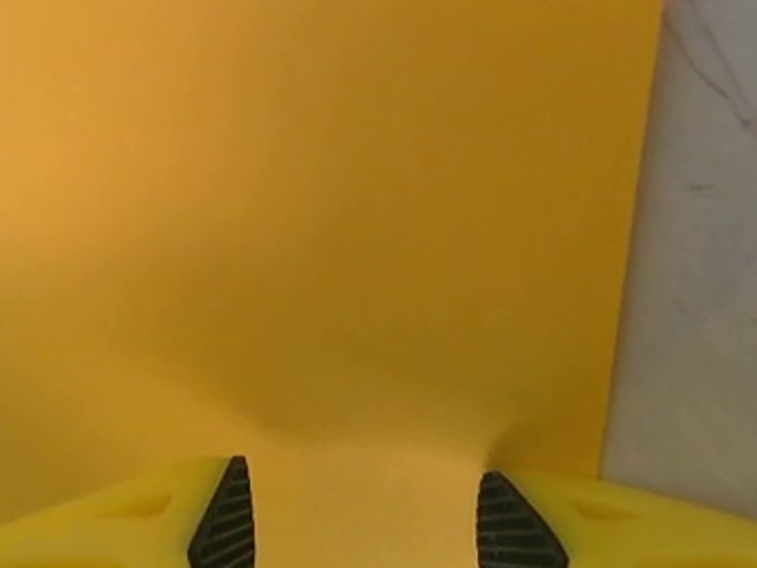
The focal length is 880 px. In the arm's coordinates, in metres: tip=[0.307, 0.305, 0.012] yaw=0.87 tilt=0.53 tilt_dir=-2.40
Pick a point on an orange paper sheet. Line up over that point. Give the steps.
Orange paper sheet: pixel (219, 182)
Spot straight below the gripper: (397, 475)
Offset right in the picture: about -0.022 m
Offset up in the picture: about 0.030 m
Picture right, in the arm's axes = (cos(yaw), sin(yaw)) = (cos(0.87), sin(0.87)) = (0.645, 0.764)
Picture up, in the arm's axes = (-sin(yaw), cos(yaw)) = (-0.764, 0.645)
Move = offset right * picture right + offset up * picture up = -0.022 * (0.645, 0.764) + 0.030 * (-0.764, 0.645) = (-0.037, 0.003) m
Target = tip + move = (0.307, 0.305) + (-0.037, 0.003) = (0.270, 0.308) m
Distance to move = sqrt((-0.037)^2 + 0.003^2) = 0.037 m
Lined up before moving (within 0.02 m)? 0.037 >= 0.02, so no
